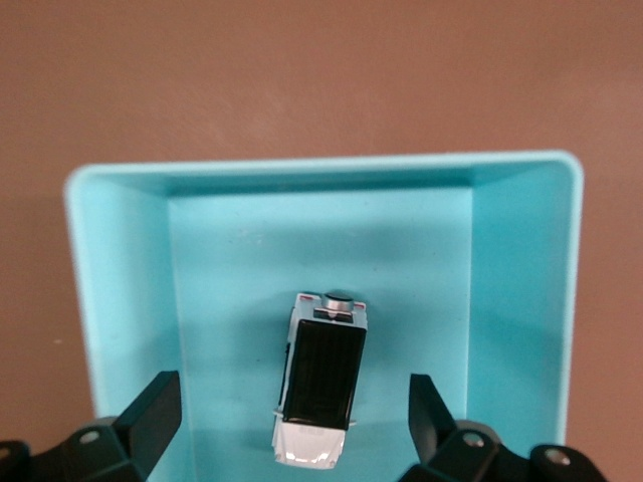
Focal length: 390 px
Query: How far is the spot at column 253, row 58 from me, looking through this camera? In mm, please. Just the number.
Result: 262
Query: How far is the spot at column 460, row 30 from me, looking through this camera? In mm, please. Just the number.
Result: 267
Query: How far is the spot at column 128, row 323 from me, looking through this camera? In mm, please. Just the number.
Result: 217
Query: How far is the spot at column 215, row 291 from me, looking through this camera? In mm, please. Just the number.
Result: 283
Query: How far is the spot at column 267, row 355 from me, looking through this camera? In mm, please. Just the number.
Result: 292
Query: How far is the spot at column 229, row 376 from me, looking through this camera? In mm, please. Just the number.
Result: 293
